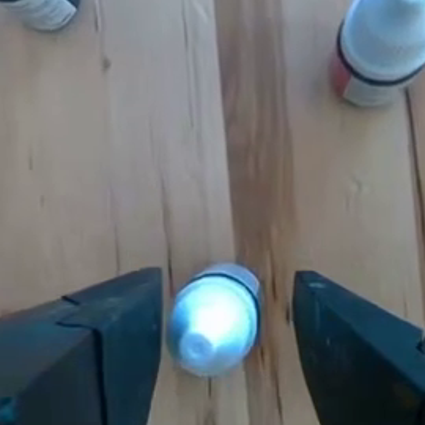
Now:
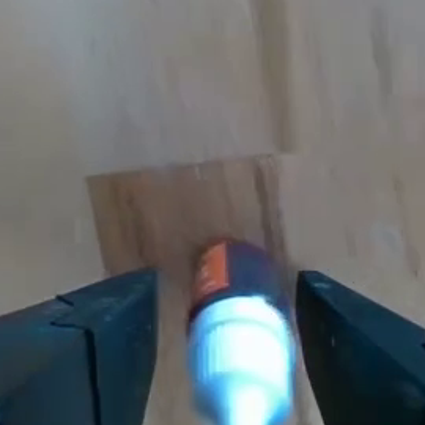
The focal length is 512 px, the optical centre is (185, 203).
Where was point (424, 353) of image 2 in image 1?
on the gripper
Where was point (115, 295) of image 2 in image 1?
on the gripper
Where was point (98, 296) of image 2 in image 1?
on the gripper
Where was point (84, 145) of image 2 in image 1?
out of view
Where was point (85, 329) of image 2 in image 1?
on the gripper
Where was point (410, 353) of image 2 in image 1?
on the gripper
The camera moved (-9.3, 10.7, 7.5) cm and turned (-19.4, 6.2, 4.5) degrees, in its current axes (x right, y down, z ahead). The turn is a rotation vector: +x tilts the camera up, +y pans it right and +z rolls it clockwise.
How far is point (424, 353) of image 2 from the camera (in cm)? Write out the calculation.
In image 1: it moves with the camera, so can't triangulate
Depth by eye ≈ 6.8 cm
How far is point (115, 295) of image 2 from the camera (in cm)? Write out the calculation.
In image 1: it moves with the camera, so can't triangulate
Depth by eye ≈ 9.0 cm
